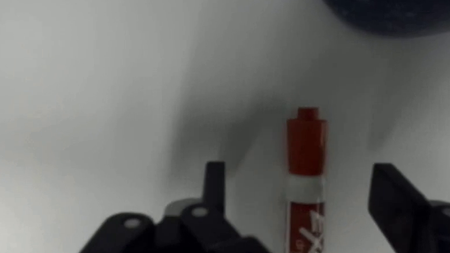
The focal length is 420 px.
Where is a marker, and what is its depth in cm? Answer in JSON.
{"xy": [305, 127], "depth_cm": 17.1}
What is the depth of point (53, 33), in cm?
15.9
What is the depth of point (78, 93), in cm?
16.3
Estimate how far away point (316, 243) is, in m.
0.17
